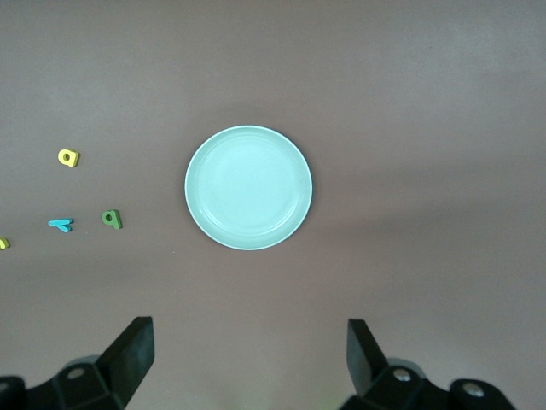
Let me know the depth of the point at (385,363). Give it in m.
The z-distance from the camera to the point at (385,363) is 0.115 m.
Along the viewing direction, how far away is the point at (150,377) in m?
The point at (150,377) appears at a camera distance of 0.625 m.
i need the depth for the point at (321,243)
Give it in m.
From the lens, the point at (321,243) is about 0.566 m away.
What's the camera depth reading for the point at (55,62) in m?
The point at (55,62) has a depth from the camera of 0.486 m.
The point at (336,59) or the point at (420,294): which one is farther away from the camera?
In this photo, of the point at (336,59) and the point at (420,294), the more distant one is the point at (420,294).
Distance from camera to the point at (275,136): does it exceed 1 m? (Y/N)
N
